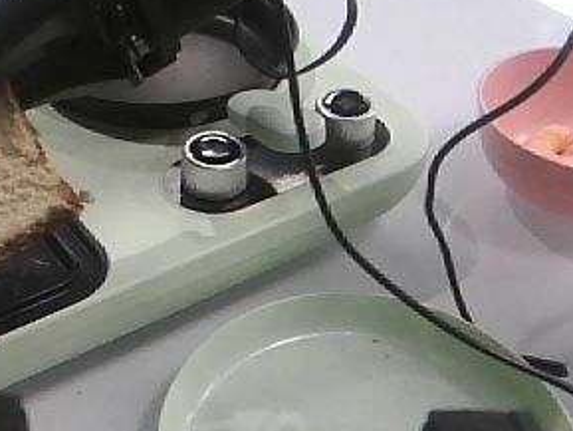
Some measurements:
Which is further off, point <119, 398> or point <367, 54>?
Point <367, 54>
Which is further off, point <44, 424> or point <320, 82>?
Point <320, 82>
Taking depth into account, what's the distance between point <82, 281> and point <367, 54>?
35.9 cm
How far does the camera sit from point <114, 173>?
49.7 cm
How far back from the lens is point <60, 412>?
44.9 cm
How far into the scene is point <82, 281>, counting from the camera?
43.4 cm
